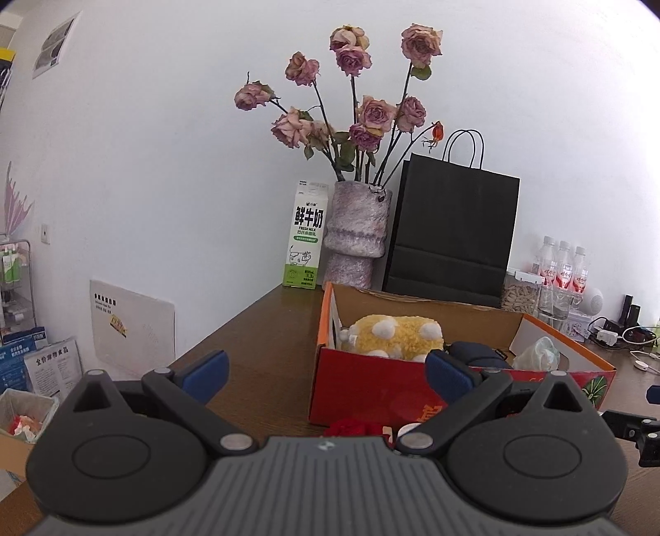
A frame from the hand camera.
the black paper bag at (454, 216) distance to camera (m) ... 0.593
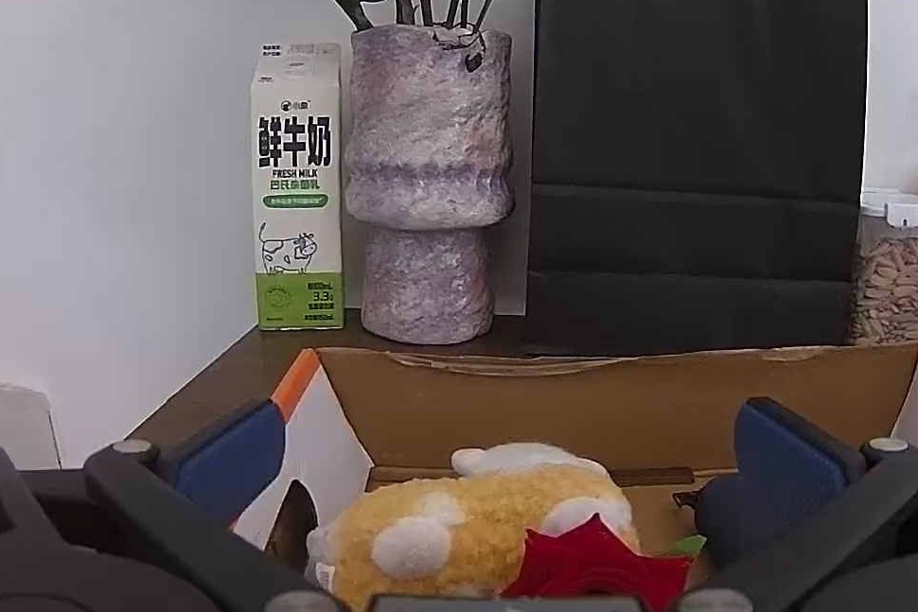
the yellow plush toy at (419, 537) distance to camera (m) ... 0.188
